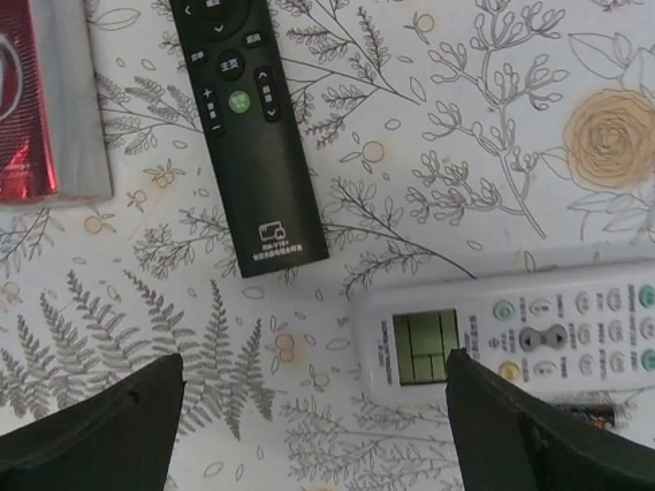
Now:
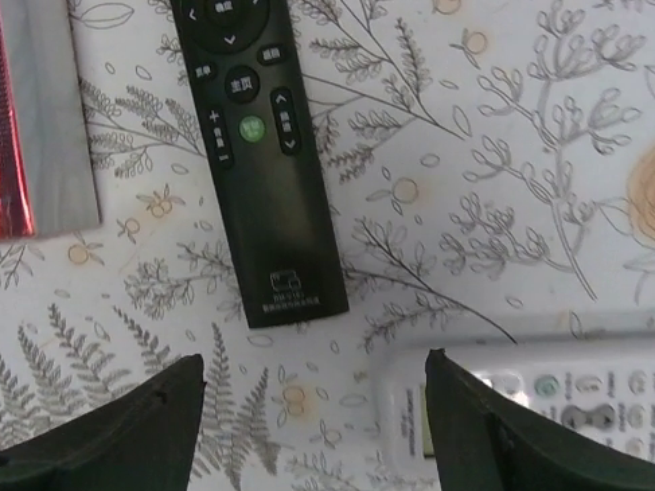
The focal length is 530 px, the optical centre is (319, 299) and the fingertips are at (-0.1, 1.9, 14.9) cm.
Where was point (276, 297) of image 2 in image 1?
[264, 247]
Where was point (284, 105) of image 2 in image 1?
[265, 80]
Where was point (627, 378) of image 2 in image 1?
[573, 299]
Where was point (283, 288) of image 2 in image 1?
[270, 238]
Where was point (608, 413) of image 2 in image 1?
[560, 332]
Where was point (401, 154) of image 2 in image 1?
[368, 120]
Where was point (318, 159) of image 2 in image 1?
[297, 128]
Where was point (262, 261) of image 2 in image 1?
[252, 216]
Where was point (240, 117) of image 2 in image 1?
[229, 92]
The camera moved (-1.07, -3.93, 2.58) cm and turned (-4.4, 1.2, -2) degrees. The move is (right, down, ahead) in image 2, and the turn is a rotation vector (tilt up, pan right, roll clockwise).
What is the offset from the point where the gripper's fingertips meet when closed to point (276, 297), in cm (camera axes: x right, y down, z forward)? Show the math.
In image 1: (264, 247)
Lens distortion: small
Without the rotation = (264, 247) rotated by (4.4, -1.2, 2) degrees = (255, 203)
Shift in y = 203 − 297 = -94 px
Pixels from centre = 203 − 299 = -96 px
Depth = (focal length × move down − pixels from centre × move ahead) / shift = (530 × (-3.93) − (-96) × 2.58) / (-94) = (-2082.9 − (-247.68)) / (-94) = -1835.22 / (-94) = 19.5 cm
Right of the camera = (x − centre x) × depth / focal length = (276 − 319) × 19.5 / 530 = -1.6 cm
Down from the camera = (y − centre y) × depth / focal length = (297 − 299) × 19.5 / 530 = -0.1 cm
From the fingertips = (right, down, depth) − fingertips = (-1.6, -0.1, 19.5) − (-0.1, 1.9, 14.9) = (-1.5, -2.0, 4.6) cm
Would the fingertips close on that exact spot? no
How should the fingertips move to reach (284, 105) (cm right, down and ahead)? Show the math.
In image 1: (265, 80)
Lens distortion: small
Without the rotation = (265, 80) rotated by (4.4, -1.2, 2) degrees = (260, 28)
Shift in y = 28 − 105 = -77 px
Pixels from centre = 28 − 299 = -271 px
Depth = (focal length × move down − pixels from centre × move ahead) / shift = (530 × (-3.93) − (-271) × 2.58) / (-77) = (-2082.9 − (-699.18)) / (-77) = -1383.72 / (-77) = 18.0 cm
Right of the camera = (x − centre x) × depth / focal length = (284 − 319) × 18.0 / 530 = -1.2 cm
Down from the camera = (y − centre y) × depth / focal length = (105 − 299) × 18.0 / 530 = -6.6 cm
From the fingertips = (right, down, depth) − fingertips = (-1.2, -6.6, 18.0) − (-0.1, 1.9, 14.9) = (-1.1, -8.5, 3.1) cm
Would the fingertips close on that exact spot? no
